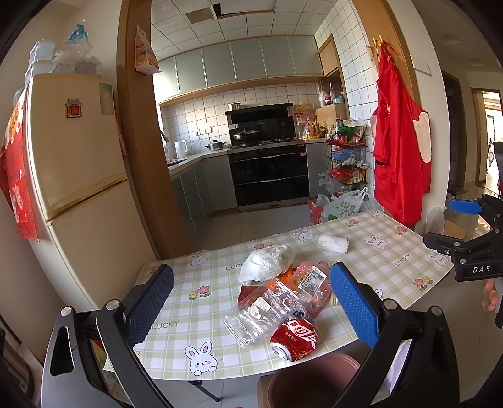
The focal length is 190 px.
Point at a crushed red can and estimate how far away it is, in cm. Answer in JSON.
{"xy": [294, 337], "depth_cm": 35.6}
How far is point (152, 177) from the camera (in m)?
0.927
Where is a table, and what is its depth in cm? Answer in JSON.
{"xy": [175, 301], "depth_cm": 55.1}
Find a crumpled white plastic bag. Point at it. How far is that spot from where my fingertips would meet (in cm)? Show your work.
Where the fingertips would meet: pixel (249, 259), depth ≈ 13.1 cm
Crumpled white plastic bag: pixel (265, 263), depth ≈ 51.6 cm
Ahead = object depth − fingertip depth = 51.6 − 13.1 = 38.5 cm
Right of the fingertips ≈ 4.3 cm
Down from the fingertips ≈ 11.7 cm
Straight-line distance = √(ahead² + right² + down²) = √(38.5² + 4.3² + 11.7²) = 40.5 cm
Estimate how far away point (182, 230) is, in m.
1.210
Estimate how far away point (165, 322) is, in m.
0.466
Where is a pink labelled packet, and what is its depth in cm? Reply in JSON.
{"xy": [311, 282], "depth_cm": 45.9}
